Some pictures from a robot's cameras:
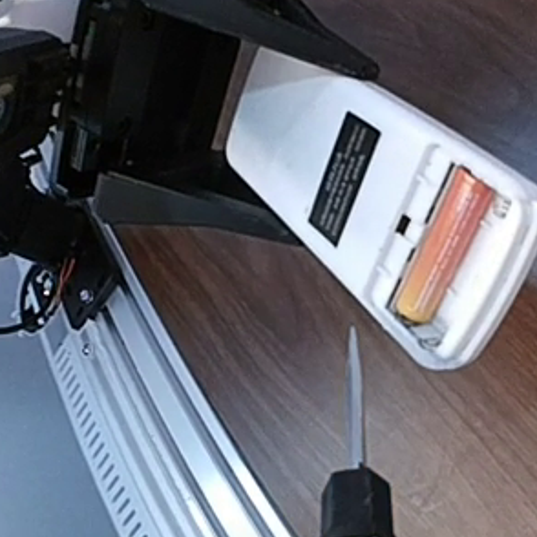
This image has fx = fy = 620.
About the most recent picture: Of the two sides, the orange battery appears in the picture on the right.
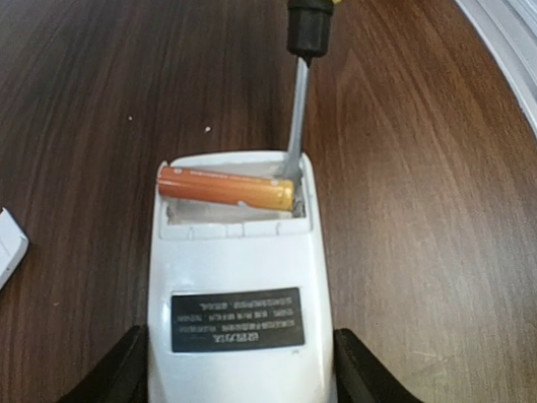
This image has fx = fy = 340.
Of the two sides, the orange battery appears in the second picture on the left.
